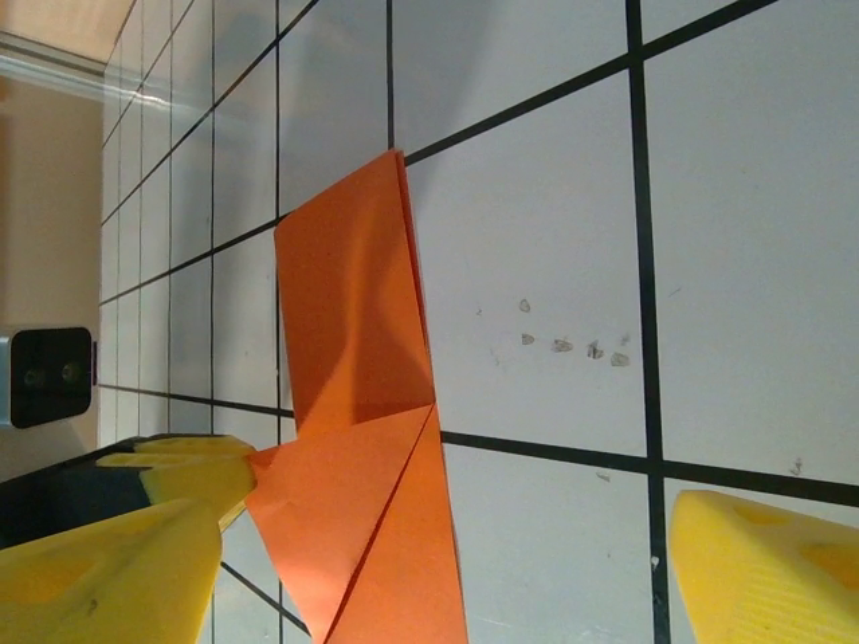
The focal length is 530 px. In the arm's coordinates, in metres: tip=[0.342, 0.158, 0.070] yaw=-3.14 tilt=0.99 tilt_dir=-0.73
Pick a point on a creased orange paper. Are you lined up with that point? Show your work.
Creased orange paper: pixel (346, 503)
Going straight down, the gripper lands at: (618, 482)
Offset right in the image ≈ -0.111 m
Offset up in the image ≈ -0.019 m
Image right, in the arm's axes = (cos(yaw), sin(yaw)) = (cos(-3.14), sin(-3.14)) = (-1.000, -0.002)
Image up, in the arm's axes = (-sin(yaw), cos(yaw)) = (0.002, -1.000)
Move = offset right * image right + offset up * image up = -0.111 * (-1.000, -0.002) + (-0.019) * (0.002, -1.000) = (0.111, 0.019) m
Target = tip + move = (0.342, 0.158) + (0.111, 0.019) = (0.453, 0.177) m
Length of the move = sqrt(0.111^2 + 0.019^2) = 0.113 m
Lined up (within 0.02 m)? 0.113 >= 0.02, so no
